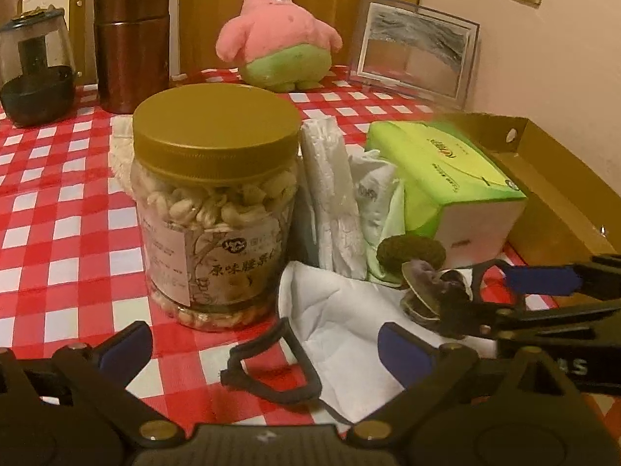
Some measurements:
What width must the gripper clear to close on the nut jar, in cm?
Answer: Around 8.9 cm, I'd say.
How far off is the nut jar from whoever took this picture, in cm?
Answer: Roughly 17.2 cm from the viewpoint.
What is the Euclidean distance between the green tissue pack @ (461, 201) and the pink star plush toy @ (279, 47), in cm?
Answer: 38.4 cm
